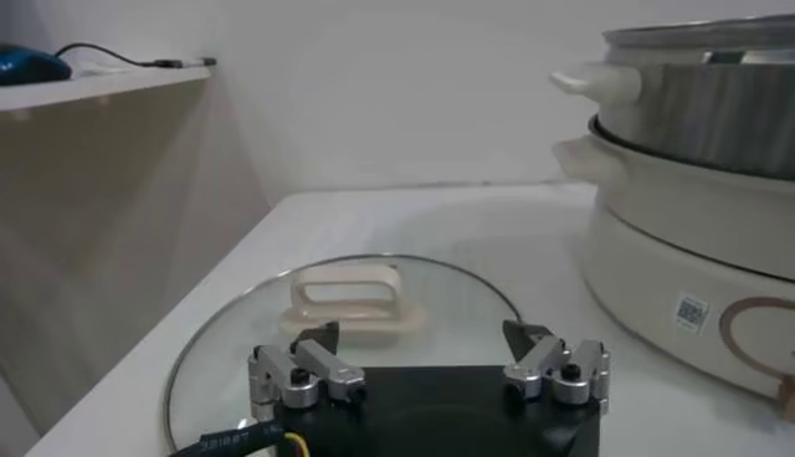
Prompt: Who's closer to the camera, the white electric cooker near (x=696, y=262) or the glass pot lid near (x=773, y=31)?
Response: Going with the glass pot lid.

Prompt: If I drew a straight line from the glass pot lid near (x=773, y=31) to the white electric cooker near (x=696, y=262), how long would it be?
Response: Approximately 13.3 centimeters.

